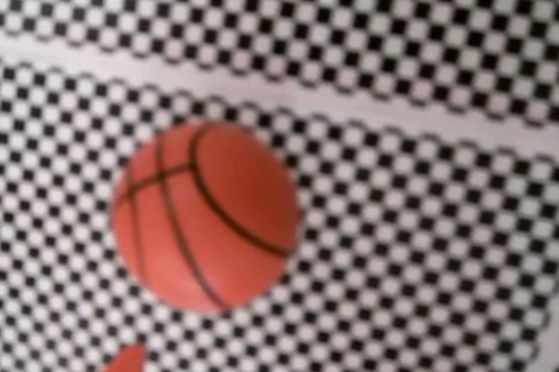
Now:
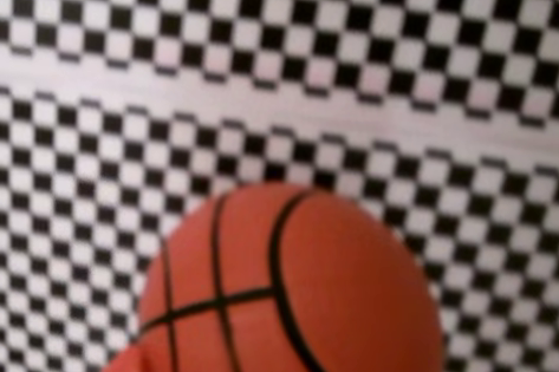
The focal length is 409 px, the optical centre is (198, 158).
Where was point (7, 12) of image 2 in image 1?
[36, 12]
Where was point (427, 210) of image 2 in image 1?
[312, 157]
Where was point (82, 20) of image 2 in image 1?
[85, 19]
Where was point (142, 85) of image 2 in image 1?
[123, 64]
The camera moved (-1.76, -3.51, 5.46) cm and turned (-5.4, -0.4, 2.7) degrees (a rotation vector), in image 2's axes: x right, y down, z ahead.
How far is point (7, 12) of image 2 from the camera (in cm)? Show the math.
Same point in image 1: (36, 12)
Lens distortion: small
Corrected for the turn = (36, 12) rotated by (5.4, 0.4, -2.7) degrees = (25, -24)
Parallax in y = -24 - 12 = -36 px
Pixels from centre = -24 - 158 = -182 px
Depth = (focal length · move down - pixels from centre · move ahead) / parallax = (409 · (-3.51) - (-182) · 5.46) / (-36) = (-1435.59 - (-993.72)) / (-36) = -441.87 / (-36) = 12.3 cm
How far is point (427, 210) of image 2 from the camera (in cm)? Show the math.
Same point in image 1: (312, 157)
Lens distortion: small
Corrected for the turn = (312, 157) rotated by (5.4, 0.4, -2.7) degrees = (315, 113)
Parallax in x = 315 - 427 = -112 px
Pixels from centre = 315 - 198 = 117 px
Depth = (focal length · move right - pixels from centre · move ahead) / parallax = (409 · (-1.76) - 117 · 5.46) / (-112) = (-719.84 - 638.82) / (-112) = -1358.66 / (-112) = 12.1 cm
